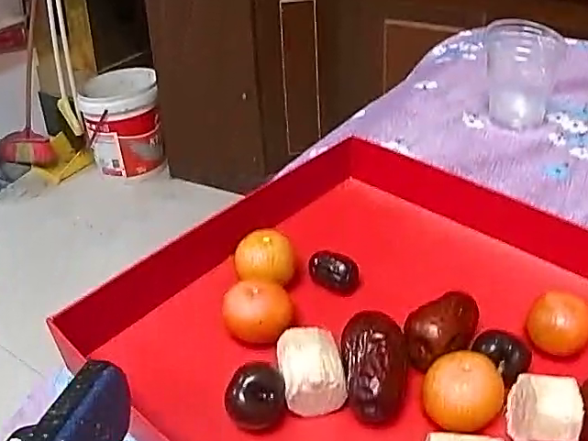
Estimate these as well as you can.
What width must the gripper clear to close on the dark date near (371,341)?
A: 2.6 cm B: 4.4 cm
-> A
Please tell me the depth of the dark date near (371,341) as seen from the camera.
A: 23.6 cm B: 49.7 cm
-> A
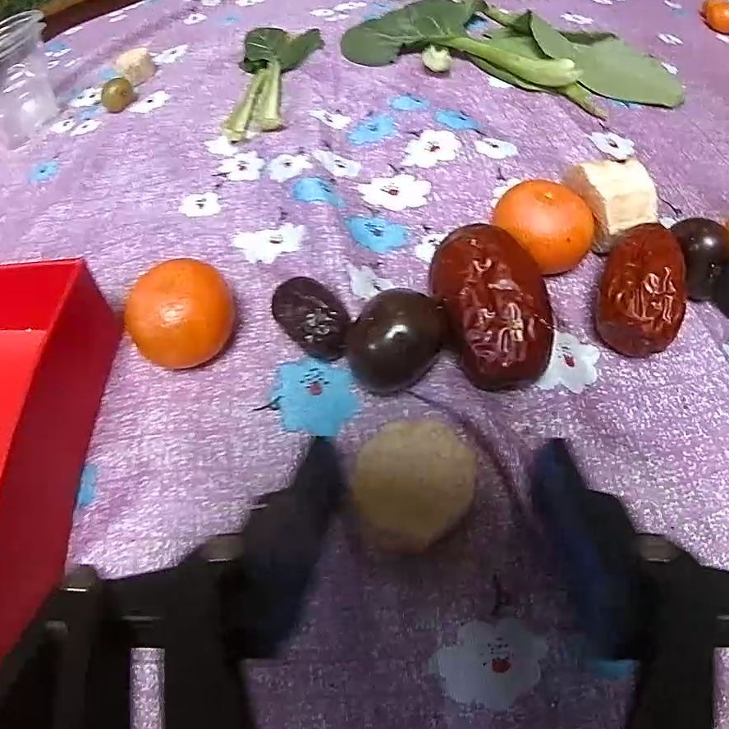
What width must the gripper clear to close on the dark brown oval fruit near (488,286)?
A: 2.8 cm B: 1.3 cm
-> A
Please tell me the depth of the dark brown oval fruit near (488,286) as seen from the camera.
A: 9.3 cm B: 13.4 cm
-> B
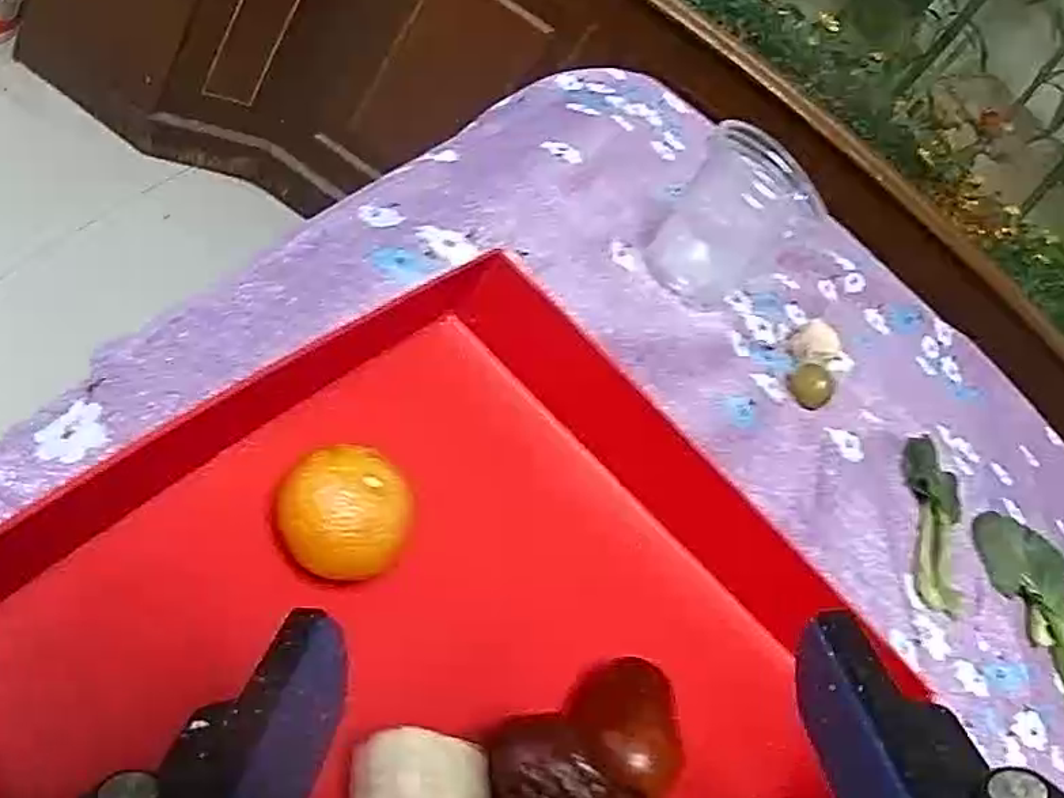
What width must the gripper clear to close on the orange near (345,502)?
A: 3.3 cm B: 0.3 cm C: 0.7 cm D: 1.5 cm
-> A
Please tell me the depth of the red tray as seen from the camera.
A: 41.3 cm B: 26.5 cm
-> B
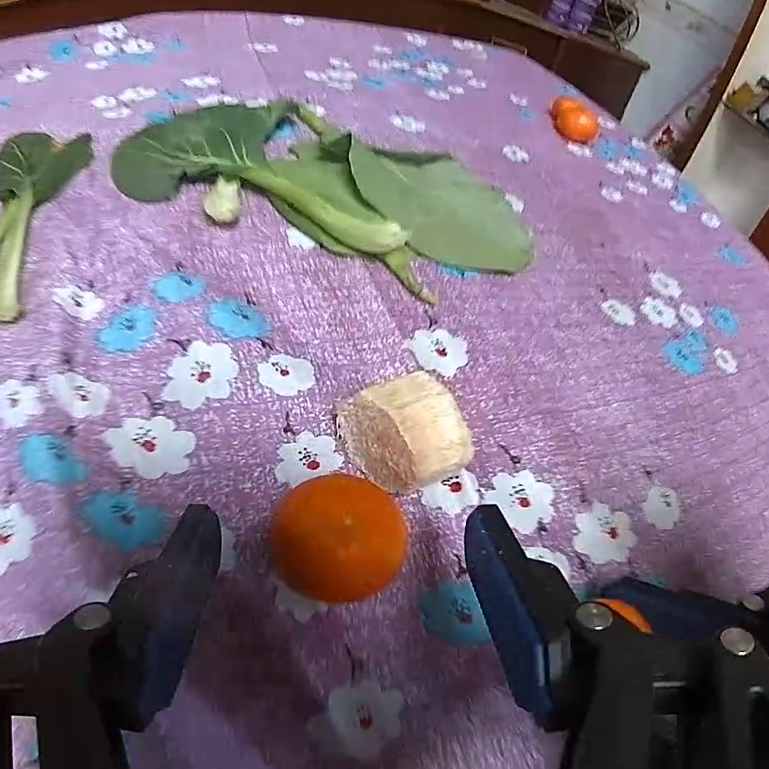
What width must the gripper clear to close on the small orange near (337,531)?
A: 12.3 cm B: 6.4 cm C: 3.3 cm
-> C
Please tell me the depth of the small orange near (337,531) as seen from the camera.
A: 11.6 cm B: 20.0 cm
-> A
